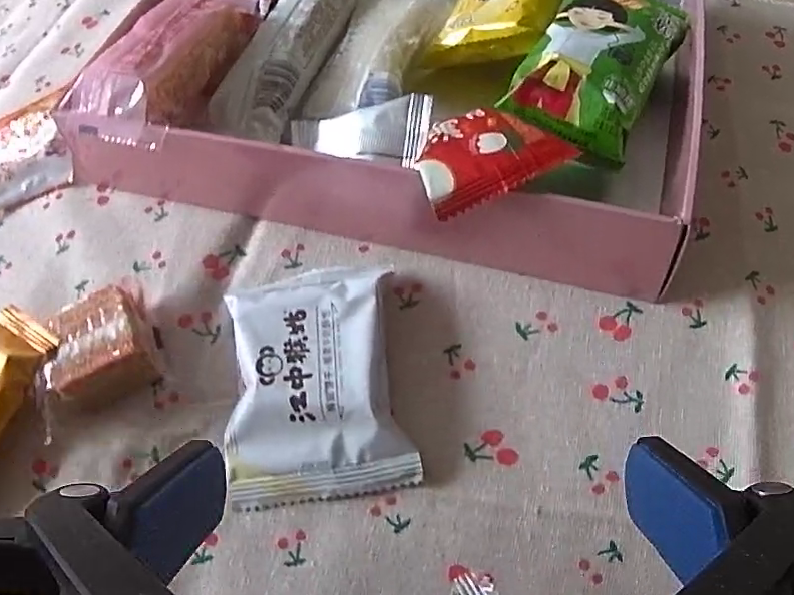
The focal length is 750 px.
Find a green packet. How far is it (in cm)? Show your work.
Position in the image: (587, 74)
Opposite edges: (543, 37), (651, 91)
Apparent span = √((651 − 543)² + (91 − 37)²) = 121 px
Real span ≈ 4.7 cm
Depth = focal length × real span / apparent span = 750 × 4.7 / 121 = 29.1 cm
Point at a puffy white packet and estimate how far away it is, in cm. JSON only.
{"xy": [310, 431], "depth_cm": 22.9}
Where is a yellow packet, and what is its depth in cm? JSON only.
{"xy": [510, 2], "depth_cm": 31.6}
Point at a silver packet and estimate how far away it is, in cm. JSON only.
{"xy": [387, 132], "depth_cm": 26.4}
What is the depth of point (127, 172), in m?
0.296
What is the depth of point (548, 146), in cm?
23.8
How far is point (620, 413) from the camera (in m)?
0.238
